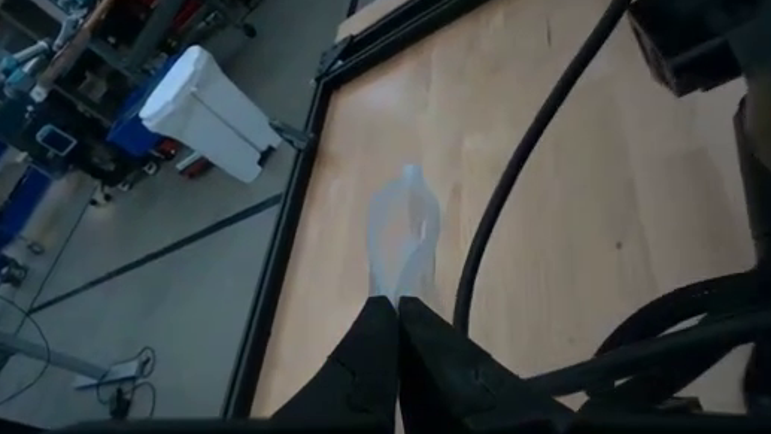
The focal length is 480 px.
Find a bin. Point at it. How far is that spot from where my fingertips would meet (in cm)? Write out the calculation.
Where the fingertips would meet: pixel (399, 320), depth ≈ 11.0 cm
Bin: pixel (197, 111), depth ≈ 225.9 cm
Ahead = object depth − fingertip depth = 225.9 − 11.0 = 214.9 cm
Right of the fingertips ≈ -74.8 cm
Down from the fingertips ≈ -60.3 cm
Straight-line distance = √(ahead² + right² + down²) = √(214.9² + (-74.8)² + (-60.3)²) = 235.4 cm
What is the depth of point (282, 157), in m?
2.494
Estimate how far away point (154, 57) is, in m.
3.513
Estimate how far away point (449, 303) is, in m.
0.364
